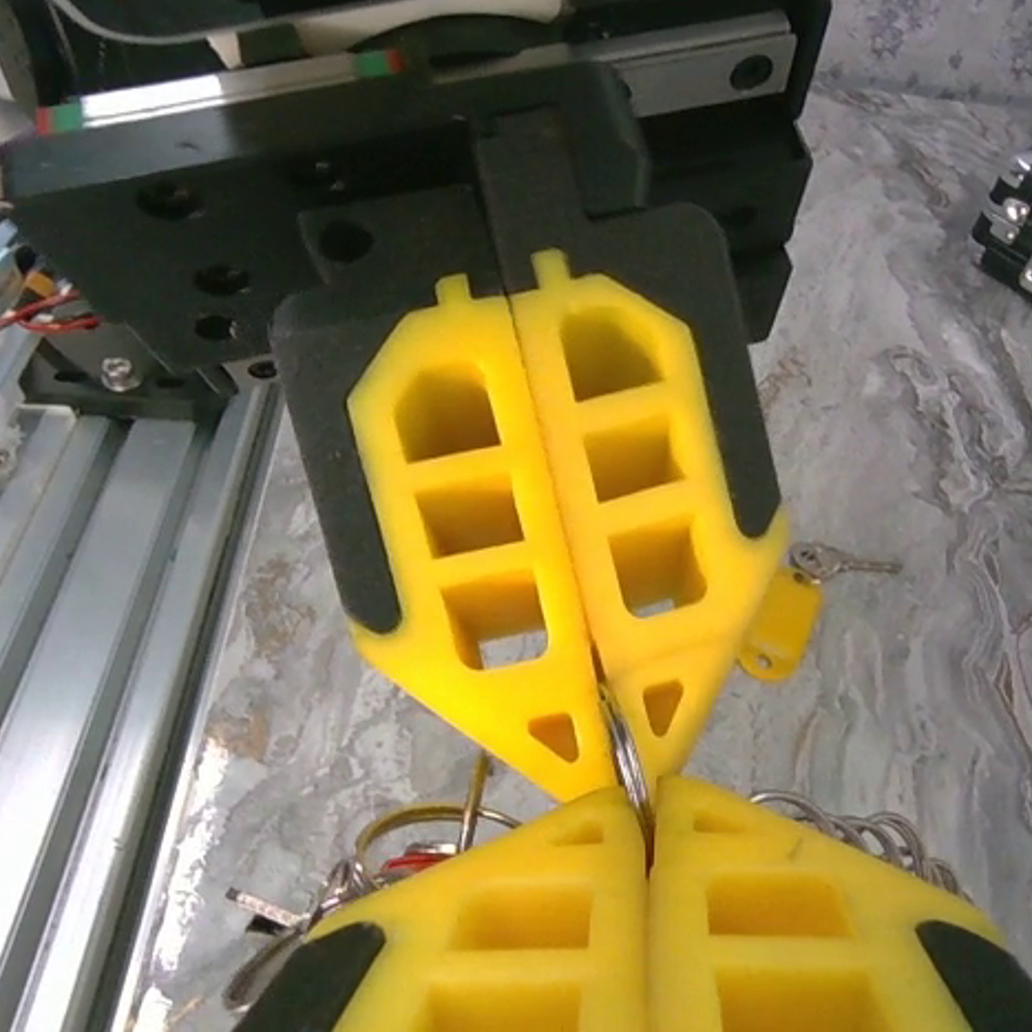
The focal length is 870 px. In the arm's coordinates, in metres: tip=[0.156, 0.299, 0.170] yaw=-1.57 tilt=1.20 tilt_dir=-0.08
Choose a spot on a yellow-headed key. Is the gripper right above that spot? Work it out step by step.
Yellow-headed key: at (783, 628)
Where the gripper would land: below the image
Offset right in the image: about 0.076 m
Offset up in the image: about 0.132 m
Image right, in the arm's axes = (cos(yaw), sin(yaw)) = (cos(-1.57), sin(-1.57)) = (0.001, -1.000)
Image up, in the arm's axes = (-sin(yaw), cos(yaw)) = (1.000, 0.001)
Move = offset right * image right + offset up * image up = 0.076 * (0.001, -1.000) + 0.132 * (1.000, 0.001) = (0.132, -0.076) m
New position = tip + move = (0.156, 0.299) + (0.132, -0.076) = (0.288, 0.223) m
Distance to move = sqrt(0.132^2 + (-0.076)^2) = 0.152 m
Lined up (within 0.02 m)? 0.152 >= 0.02, so no
